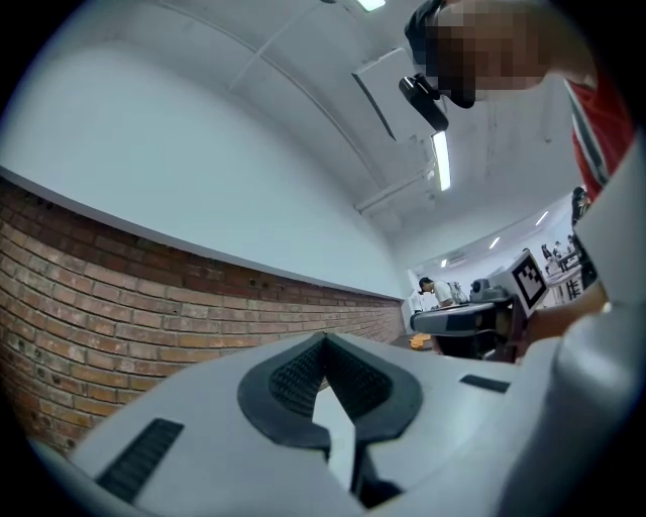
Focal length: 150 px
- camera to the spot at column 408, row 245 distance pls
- 338 centimeters
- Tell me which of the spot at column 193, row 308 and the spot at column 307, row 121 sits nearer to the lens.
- the spot at column 193, row 308
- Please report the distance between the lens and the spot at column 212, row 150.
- 64 centimeters
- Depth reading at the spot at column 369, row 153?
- 202 centimeters
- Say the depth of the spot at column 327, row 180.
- 185 centimeters
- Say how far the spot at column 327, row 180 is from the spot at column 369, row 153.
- 91 centimeters
